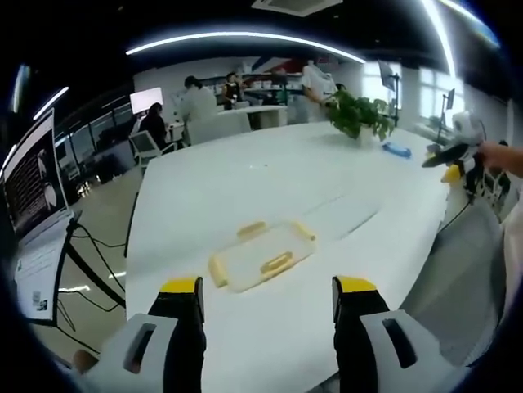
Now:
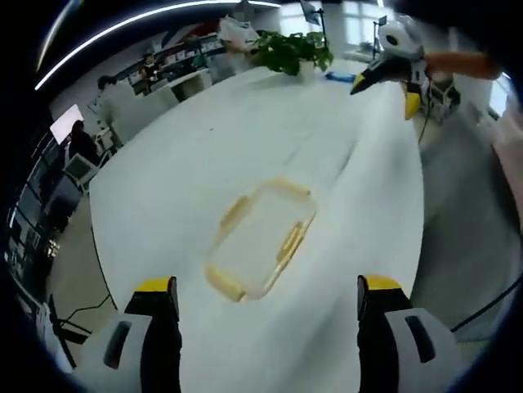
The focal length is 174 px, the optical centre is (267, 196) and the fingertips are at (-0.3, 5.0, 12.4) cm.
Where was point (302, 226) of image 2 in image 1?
[293, 257]
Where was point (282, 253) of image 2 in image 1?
[266, 268]
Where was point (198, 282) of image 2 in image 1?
[201, 265]
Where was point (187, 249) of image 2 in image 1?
[204, 242]
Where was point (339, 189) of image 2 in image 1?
[339, 245]
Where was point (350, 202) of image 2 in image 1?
[343, 257]
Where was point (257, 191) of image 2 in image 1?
[275, 225]
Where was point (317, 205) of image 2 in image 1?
[315, 249]
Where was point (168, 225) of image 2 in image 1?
[199, 221]
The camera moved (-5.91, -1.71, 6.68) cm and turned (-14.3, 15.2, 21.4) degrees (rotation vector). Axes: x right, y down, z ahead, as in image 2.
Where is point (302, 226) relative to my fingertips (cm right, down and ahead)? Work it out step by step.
In image 1: (293, 257)
Lens distortion: small
Without the rotation = (293, 257) rotated by (14.3, -15.2, -21.4) degrees = (259, 207)
Disparity in x = 259 - 302 = -43 px
Pixels from centre = 259 - 267 = -8 px
Depth = (focal length * move right - pixels from centre * move ahead) / disparity = (174 * (-5.91) - (-8) * 6.68) / (-43) = (-1028.34 - (-53.44)) / (-43) = -974.9 / (-43) = 22.7 cm
Right of the camera: about 4.8 cm
Down from the camera: about 3.9 cm
Offset = (right, down, depth) - fingertips = (4.8, 3.9, 22.7) - (-0.3, 5.0, 12.4) = (5.1, -1.1, 10.3) cm
Between the fingers? no
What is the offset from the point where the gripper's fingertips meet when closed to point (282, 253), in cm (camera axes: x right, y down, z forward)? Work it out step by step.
In image 1: (266, 268)
Lens distortion: small
Without the rotation = (266, 268) rotated by (14.3, -15.2, -21.4) degrees = (239, 227)
Disparity in x = 239 - 282 = -43 px
Pixels from centre = 239 - 267 = -28 px
Depth = (focal length * move right - pixels from centre * move ahead) / disparity = (174 * (-5.91) - (-28) * 6.68) / (-43) = (-1028.34 - (-187.04)) / (-43) = -841.3 / (-43) = 19.6 cm
Right of the camera: about 1.8 cm
Down from the camera: about 6.6 cm
Offset = (right, down, depth) - fingertips = (1.8, 6.6, 19.6) - (-0.3, 5.0, 12.4) = (2.1, 1.6, 7.2) cm
Between the fingers? no
